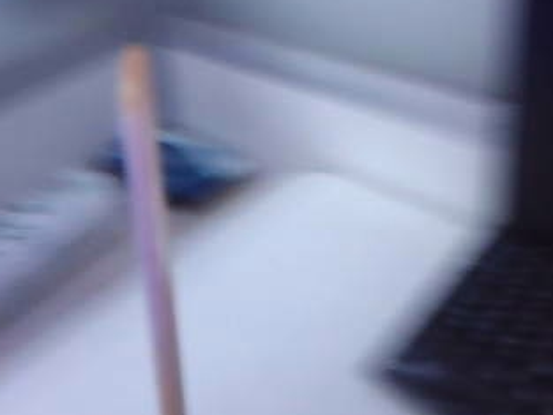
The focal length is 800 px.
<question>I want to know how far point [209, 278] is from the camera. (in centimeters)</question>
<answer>Approximately 62.7 cm.</answer>
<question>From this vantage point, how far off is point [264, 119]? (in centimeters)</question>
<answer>Approximately 78.7 cm.</answer>
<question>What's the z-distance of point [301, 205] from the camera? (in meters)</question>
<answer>Approximately 0.691 m.</answer>
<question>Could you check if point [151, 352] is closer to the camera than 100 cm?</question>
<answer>Yes.</answer>
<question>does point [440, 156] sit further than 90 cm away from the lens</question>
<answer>No.</answer>
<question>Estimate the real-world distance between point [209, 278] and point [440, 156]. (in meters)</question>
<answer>Approximately 0.209 m.</answer>
